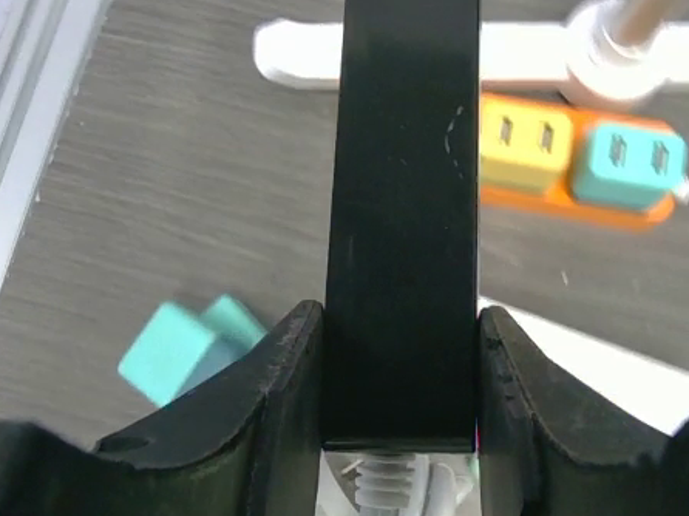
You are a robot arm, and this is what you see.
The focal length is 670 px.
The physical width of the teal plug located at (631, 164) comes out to 4.4 cm.
